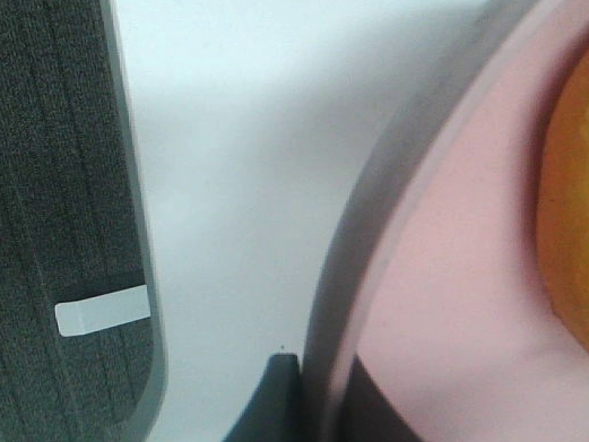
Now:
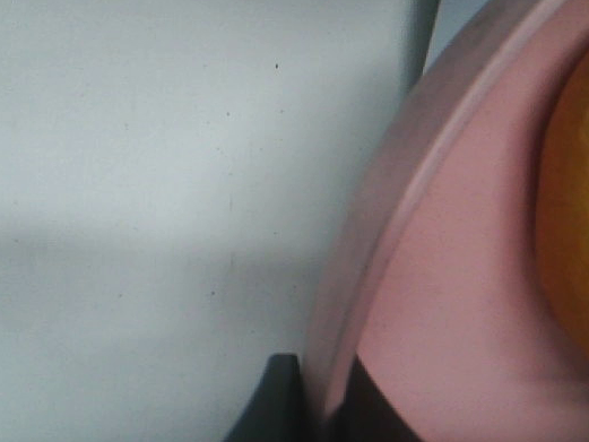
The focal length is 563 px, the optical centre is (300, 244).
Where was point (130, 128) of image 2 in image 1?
out of view
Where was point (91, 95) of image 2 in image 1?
out of view
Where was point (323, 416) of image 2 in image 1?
on the gripper
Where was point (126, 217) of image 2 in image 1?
out of view
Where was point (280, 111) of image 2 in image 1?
out of view
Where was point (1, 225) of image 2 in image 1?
out of view
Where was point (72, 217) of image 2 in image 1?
out of view
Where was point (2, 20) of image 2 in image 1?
out of view
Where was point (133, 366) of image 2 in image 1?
out of view
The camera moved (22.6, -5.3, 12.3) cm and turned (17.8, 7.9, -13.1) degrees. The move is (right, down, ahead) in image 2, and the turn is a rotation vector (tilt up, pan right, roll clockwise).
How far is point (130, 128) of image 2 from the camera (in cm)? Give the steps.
Match in image 1: out of view, so can't triangulate
Depth: about 17.1 cm
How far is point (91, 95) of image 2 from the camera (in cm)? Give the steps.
Match in image 1: out of view, so can't triangulate
Depth: about 16.4 cm
